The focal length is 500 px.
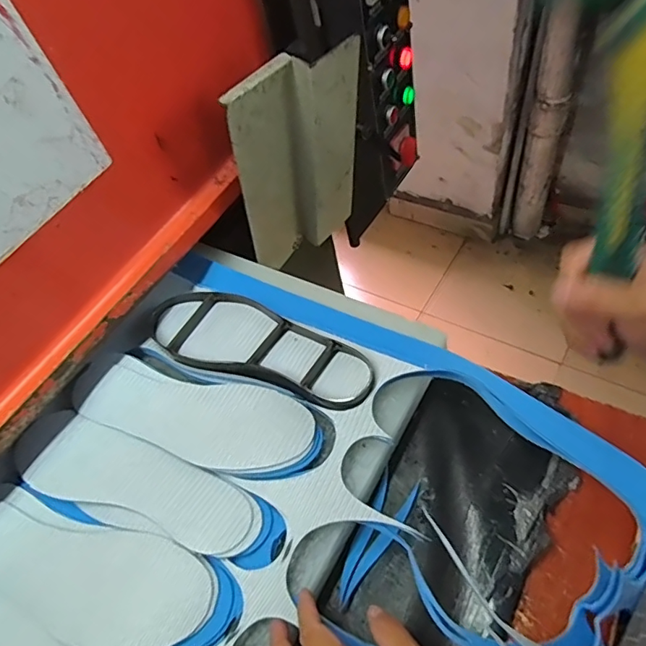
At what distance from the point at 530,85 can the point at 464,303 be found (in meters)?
0.737

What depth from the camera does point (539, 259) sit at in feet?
6.135

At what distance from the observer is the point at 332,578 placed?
458mm

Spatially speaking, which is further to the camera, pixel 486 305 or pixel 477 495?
pixel 486 305

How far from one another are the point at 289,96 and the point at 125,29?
0.165 meters

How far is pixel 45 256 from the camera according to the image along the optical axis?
0.461 m

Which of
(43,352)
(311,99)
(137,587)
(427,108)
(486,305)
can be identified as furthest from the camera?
(486,305)

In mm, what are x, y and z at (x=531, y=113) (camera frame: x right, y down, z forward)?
(650, -651, 1521)

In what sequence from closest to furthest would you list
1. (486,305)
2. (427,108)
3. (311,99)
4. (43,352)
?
(43,352), (311,99), (427,108), (486,305)

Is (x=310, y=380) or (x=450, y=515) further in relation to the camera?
(x=310, y=380)

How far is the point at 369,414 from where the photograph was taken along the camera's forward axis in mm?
480

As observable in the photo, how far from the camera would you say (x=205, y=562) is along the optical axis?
43.4 cm

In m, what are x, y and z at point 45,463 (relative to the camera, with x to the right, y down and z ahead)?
(-0.275, 0.139, 0.504)

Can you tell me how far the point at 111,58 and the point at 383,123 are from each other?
44.0cm

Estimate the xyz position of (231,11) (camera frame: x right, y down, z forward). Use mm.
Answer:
(-97, -332, 530)

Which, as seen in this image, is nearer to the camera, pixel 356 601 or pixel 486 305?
pixel 356 601

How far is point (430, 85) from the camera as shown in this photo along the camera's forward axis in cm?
153.4

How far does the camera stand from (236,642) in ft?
1.330

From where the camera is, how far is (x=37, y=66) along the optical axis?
15.86 inches

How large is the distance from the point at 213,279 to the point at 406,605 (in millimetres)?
405

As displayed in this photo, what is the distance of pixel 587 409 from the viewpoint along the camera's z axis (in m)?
0.478

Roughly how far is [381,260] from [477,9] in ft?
2.991

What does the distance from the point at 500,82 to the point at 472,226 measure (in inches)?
22.63
